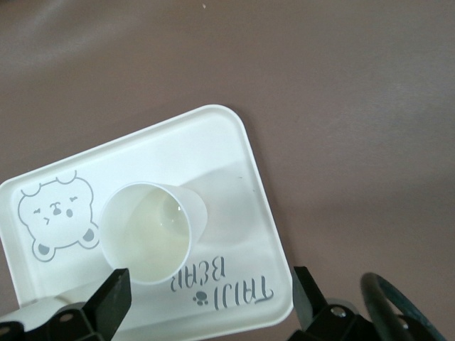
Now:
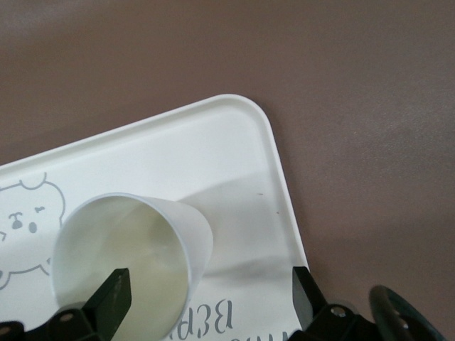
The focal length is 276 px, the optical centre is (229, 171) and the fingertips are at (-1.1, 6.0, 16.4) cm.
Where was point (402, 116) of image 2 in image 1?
[341, 114]
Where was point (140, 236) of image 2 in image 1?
[154, 213]
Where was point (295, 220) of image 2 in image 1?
[266, 195]
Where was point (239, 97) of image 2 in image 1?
[220, 106]
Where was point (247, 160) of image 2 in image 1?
[229, 153]
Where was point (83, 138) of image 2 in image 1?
[103, 143]
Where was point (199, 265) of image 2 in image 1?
[197, 232]
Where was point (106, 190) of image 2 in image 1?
[126, 181]
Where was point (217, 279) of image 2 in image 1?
[212, 241]
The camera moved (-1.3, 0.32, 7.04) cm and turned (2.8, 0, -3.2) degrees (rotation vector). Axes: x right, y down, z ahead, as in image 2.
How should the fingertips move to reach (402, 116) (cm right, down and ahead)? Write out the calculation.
Match in image 1: (341, 114)
Lens distortion: small
With the camera's turn undone = (341, 114) rotated by (-2.8, 0, 3.2) degrees = (343, 134)
Parallax in x = 343 − 402 = -59 px
Pixels from centre = 343 − 229 = 114 px
Depth = (focal length × move right − pixels from centre × move ahead) / parallax = (276 × (-1.3) − 114 × 7.04) / (-59) = (-358.8 − 802.56) / (-59) = -1161.36 / (-59) = 19.7 cm
Right of the camera ≈ 12.5 cm
Down from the camera ≈ -4.0 cm
From the fingertips = (right, down, depth) − fingertips = (12.5, -4.0, 19.7) − (-1.1, 6.0, 16.4) = (13.6, -10.0, 3.3) cm
If I closed now, would that point be between the fingertips? no
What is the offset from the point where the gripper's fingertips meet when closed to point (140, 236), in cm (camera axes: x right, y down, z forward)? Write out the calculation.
Match in image 1: (154, 213)
Lens distortion: small, but the shift is too small to rely on once the turn is undone
Depth by eye ≈ 20.4 cm
Right of the camera = (x − centre x) × depth / focal length = (140 − 229) × 20.4 / 276 = -6.6 cm
Down from the camera = (y − centre y) × depth / focal length = (236 − 171) × 20.4 / 276 = 4.8 cm
From the fingertips = (right, down, depth) − fingertips = (-6.6, 4.8, 20.4) − (-1.1, 6.0, 16.4) = (-5.5, -1.2, 4.0) cm
If I closed now, would that point be between the fingertips? no
